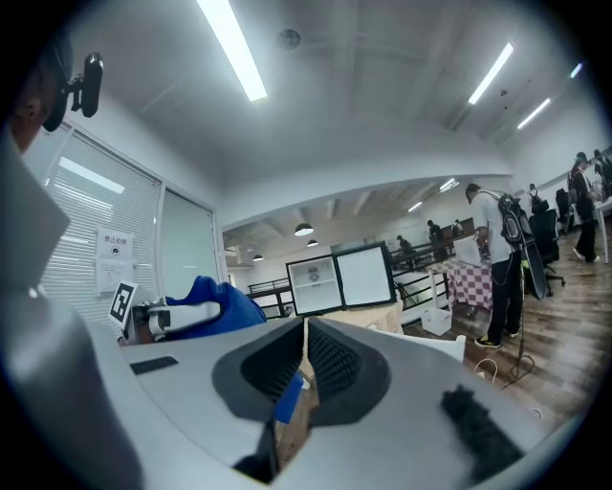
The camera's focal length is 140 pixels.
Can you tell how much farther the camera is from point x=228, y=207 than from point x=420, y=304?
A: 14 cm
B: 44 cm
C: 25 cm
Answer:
B
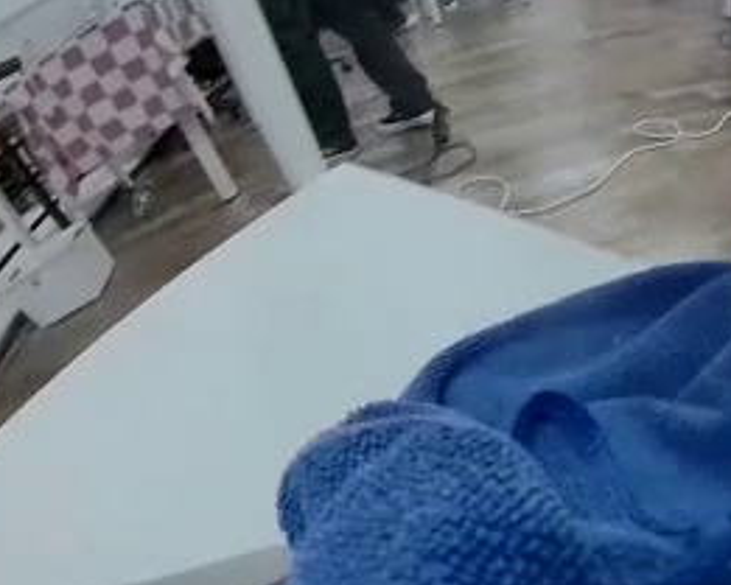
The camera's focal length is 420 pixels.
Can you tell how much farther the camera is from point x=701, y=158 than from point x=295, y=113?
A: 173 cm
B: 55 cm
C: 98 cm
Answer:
B
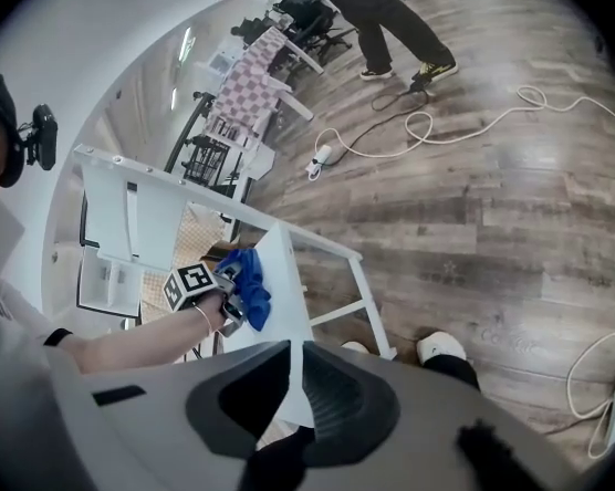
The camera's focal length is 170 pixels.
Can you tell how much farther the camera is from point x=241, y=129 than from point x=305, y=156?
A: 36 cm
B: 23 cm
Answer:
B
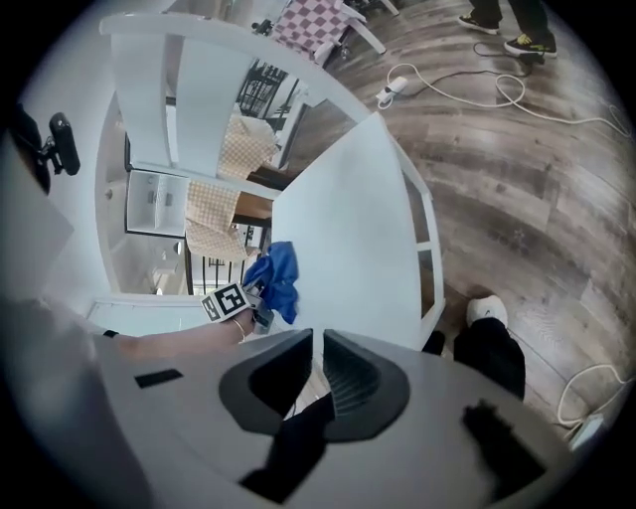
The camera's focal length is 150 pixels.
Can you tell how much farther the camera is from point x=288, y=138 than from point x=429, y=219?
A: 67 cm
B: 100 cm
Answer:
B
